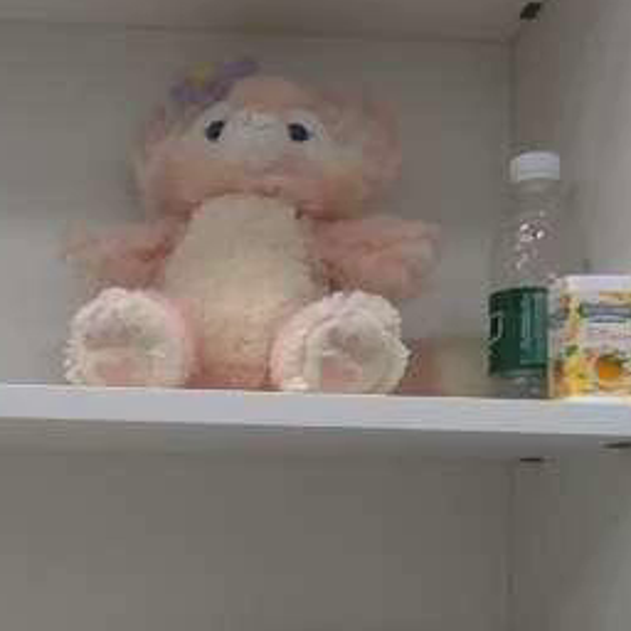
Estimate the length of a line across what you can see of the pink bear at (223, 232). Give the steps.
Actual size ≈ 22.5 cm
Edges: (100, 229), (435, 238)
Apparent size = √((435 − 100)² + (238 − 229)²) = 335 px
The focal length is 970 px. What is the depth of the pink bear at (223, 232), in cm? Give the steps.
Depth = focal length × actual size ÷ apparent size = 970 × 22.5 ÷ 335 = 65.1 cm
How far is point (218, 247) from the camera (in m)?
0.64
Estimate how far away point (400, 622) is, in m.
0.76
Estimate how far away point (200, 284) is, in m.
0.62
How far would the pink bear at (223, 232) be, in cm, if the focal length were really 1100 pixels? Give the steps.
Depth = focal length × actual size ÷ apparent size = 1100 × 22.5 ÷ 335 = 73.9 cm
